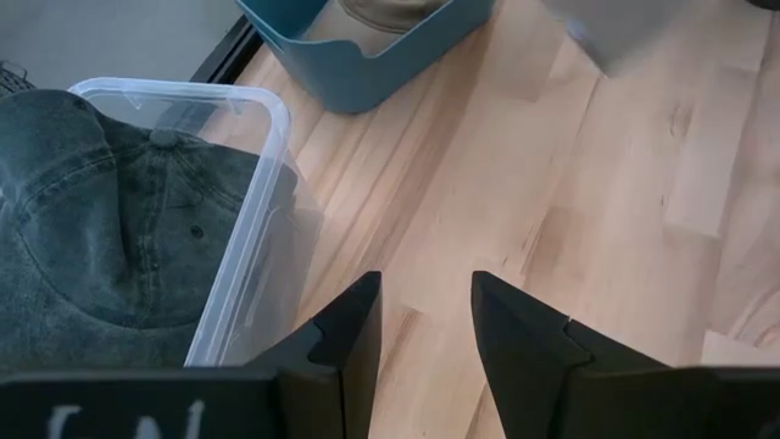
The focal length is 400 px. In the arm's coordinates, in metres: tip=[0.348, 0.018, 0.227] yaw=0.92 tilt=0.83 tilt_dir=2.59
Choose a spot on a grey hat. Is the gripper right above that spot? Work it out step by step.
Grey hat: at (106, 203)
Where the gripper would land: (440, 378)
Error right in the image ~ -0.181 m
Error up in the image ~ 0.079 m
Image right, in the arm's axes = (cos(yaw), sin(yaw)) = (cos(0.92), sin(0.92)) = (0.606, 0.796)
Image up, in the arm's axes = (-sin(yaw), cos(yaw)) = (-0.796, 0.606)
Move = error right * image right + error up * image up = -0.181 * (0.606, 0.796) + 0.079 * (-0.796, 0.606) = (-0.173, -0.096) m
New position = tip + move = (0.348, 0.018) + (-0.173, -0.096) = (0.175, -0.078) m
Distance to move = sqrt((-0.173)**2 + (-0.096)**2) = 0.198 m
Lined up (within 0.02 m)? 0.198 >= 0.02, so no
